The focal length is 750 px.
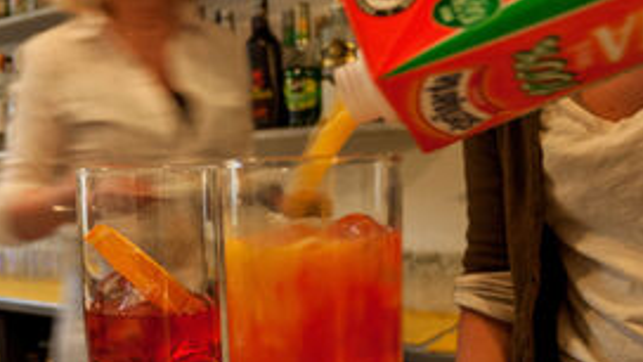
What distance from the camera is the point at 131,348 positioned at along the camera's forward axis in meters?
0.46

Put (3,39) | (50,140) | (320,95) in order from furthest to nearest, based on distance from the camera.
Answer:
(3,39) > (320,95) > (50,140)

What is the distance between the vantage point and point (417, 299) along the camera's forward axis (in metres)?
1.90

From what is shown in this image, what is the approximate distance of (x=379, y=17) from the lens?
402mm

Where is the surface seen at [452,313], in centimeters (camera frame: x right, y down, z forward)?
(31, 32, 185)

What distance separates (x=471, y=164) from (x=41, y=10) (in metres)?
1.79

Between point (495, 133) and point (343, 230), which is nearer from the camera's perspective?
point (343, 230)

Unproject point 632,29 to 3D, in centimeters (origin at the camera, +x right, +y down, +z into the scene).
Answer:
(14, -7, 37)

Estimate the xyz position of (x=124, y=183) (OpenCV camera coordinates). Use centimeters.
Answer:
(-12, 0, 46)

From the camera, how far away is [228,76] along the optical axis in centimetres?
146

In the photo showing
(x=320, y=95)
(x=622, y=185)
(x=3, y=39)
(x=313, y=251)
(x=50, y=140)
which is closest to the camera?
(x=313, y=251)

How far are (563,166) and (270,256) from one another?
534 millimetres

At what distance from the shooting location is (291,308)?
1.30 ft

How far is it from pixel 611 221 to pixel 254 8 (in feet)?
5.18

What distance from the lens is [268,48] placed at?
2025 millimetres

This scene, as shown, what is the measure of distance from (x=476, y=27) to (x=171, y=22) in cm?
119

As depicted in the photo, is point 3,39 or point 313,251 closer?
point 313,251

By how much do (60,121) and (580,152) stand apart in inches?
35.5

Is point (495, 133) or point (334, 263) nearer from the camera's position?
point (334, 263)

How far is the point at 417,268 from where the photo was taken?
193 centimetres

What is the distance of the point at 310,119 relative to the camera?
74.8 inches

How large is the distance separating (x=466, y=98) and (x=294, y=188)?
3.9 inches

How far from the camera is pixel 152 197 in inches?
18.1
